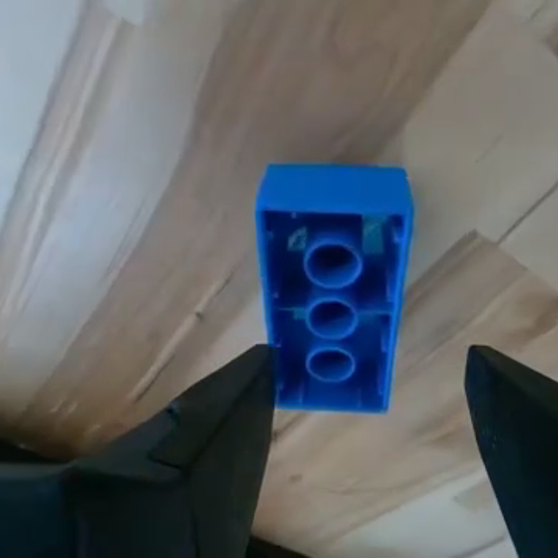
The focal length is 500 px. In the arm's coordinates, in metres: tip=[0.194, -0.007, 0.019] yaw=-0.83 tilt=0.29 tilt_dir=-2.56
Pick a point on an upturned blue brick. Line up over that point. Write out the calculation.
Upturned blue brick: pixel (334, 290)
Where the gripper would land: (378, 325)
Error right in the image ≈ -0.011 m
Error up in the image ≈ 0.010 m
Image right, in the arm's axes = (cos(yaw), sin(yaw)) = (cos(-0.83), sin(-0.83)) = (0.675, -0.738)
Image up, in the arm's axes = (-sin(yaw), cos(yaw)) = (0.738, 0.675)
Move = error right * image right + error up * image up = -0.011 * (0.675, -0.738) + 0.010 * (0.738, 0.675) = (0.000, 0.015) m
Goal = tip + move = (0.194, -0.007) + (0.000, 0.015) = (0.194, 0.008) m
Length of the move = sqrt(0.000^2 + 0.015^2) = 0.015 m
Lined up already (within 0.02 m)? 0.015 < 0.02, so yes
